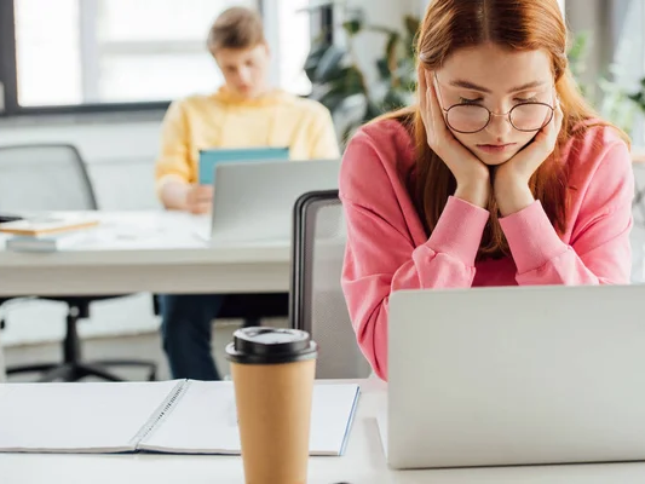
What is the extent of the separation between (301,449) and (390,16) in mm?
3723

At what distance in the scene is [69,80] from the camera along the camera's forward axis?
163 inches

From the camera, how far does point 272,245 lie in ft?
7.03

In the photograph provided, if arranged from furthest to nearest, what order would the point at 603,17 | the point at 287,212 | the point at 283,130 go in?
the point at 603,17 → the point at 283,130 → the point at 287,212

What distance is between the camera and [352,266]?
137cm

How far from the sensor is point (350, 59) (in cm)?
430

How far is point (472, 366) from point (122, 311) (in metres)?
3.51

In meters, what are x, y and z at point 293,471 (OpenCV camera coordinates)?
(-0.02, 0.20, 0.83)

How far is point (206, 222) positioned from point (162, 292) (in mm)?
320

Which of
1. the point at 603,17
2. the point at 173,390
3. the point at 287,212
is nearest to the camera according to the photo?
the point at 173,390

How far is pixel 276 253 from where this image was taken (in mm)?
2146

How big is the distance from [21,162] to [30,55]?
0.97 metres

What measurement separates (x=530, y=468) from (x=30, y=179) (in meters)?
2.70

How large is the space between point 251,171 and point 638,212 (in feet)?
5.80

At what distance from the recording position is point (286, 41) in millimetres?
4402

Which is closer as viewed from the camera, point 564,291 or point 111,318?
point 564,291

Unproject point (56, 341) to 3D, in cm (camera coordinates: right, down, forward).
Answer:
(-112, 42, 413)

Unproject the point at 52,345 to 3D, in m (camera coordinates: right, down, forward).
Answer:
(-1.13, 0.44, 4.11)

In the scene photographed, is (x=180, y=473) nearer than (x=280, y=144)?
Yes

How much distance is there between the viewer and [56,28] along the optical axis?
4.08 m

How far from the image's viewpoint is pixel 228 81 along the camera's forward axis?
298 cm

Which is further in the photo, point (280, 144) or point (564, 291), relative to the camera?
point (280, 144)

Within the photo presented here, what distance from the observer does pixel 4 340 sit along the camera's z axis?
400 cm
